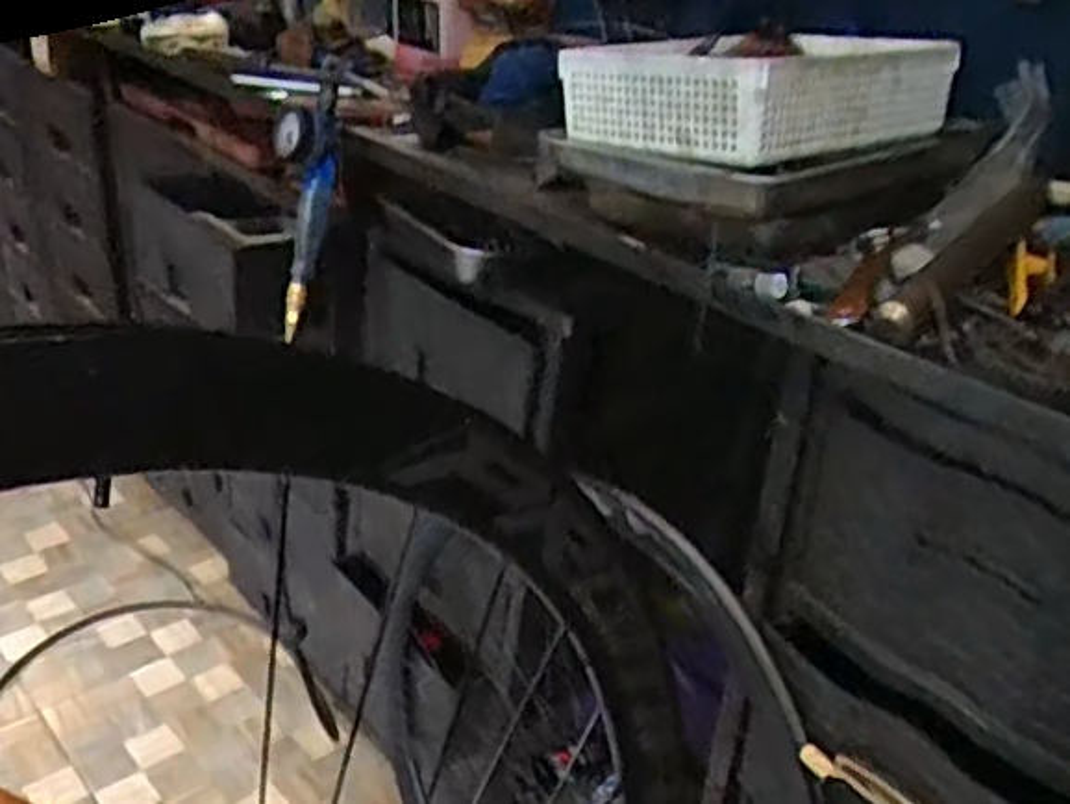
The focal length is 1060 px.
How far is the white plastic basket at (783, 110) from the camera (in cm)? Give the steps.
Endpoints: (564, 100), (949, 100)
Physical size ≈ 37.7 cm
Apparent size = 949 − 564 = 385 px
Depth = focal length × physical size / apparent size = 1060 × 37.7 / 385 = 103.8 cm
